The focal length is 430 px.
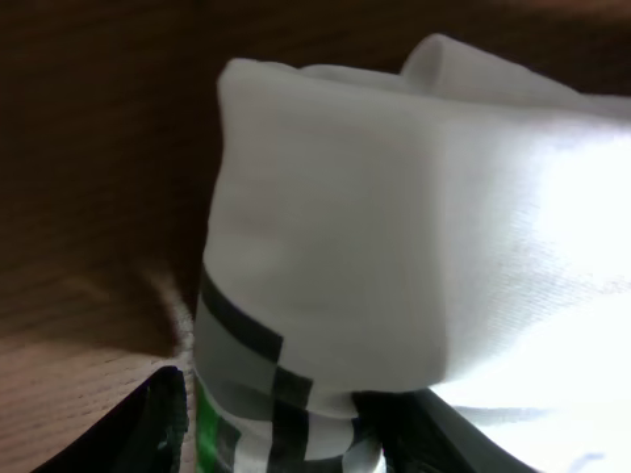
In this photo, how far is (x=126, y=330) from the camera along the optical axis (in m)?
0.10

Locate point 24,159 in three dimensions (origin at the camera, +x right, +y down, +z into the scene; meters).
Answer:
(-0.056, -0.015, 0.078)

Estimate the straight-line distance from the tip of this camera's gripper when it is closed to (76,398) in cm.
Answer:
5.1

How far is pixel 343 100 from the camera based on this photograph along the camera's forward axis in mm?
80

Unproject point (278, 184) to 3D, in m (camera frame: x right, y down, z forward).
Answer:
(-0.007, -0.010, 0.082)

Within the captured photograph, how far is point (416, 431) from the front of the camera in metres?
0.07

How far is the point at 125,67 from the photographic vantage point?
0.252ft

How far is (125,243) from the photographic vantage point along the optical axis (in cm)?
8.9

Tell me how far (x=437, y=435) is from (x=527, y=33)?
84 mm

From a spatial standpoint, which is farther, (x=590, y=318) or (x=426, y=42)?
(x=590, y=318)

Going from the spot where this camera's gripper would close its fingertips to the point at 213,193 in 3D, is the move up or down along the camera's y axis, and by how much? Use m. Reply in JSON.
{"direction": "up", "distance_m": 0.043}

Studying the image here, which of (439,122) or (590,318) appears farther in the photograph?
(590,318)

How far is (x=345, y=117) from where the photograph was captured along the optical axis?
0.08 m

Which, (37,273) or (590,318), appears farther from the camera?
(590,318)

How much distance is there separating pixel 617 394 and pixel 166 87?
5.69 inches

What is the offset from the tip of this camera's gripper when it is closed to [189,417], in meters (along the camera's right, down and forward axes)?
(-0.024, 0.014, 0.014)

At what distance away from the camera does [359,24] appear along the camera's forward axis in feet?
0.28

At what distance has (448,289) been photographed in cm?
9.5

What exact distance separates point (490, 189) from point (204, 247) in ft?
0.20

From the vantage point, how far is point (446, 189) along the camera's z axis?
0.285ft

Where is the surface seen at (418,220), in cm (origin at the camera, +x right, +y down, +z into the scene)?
(2.0, -0.3, 8.7)

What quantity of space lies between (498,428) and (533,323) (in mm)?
34

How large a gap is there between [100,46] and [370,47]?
2.04 inches

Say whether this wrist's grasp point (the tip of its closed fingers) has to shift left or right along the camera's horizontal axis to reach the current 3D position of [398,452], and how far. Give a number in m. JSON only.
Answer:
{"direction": "right", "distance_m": 0.024}

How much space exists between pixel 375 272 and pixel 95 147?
0.201 ft
